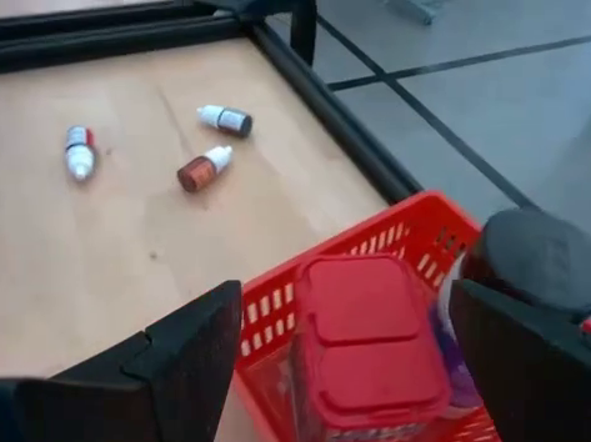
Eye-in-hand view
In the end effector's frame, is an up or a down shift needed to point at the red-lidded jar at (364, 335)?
Move down.
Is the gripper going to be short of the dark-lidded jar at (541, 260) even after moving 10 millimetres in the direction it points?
yes
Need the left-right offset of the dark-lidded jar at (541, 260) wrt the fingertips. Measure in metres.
Approximately 0.068 metres right.
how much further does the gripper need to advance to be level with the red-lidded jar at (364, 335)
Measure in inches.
Looks like 1.0 inches.
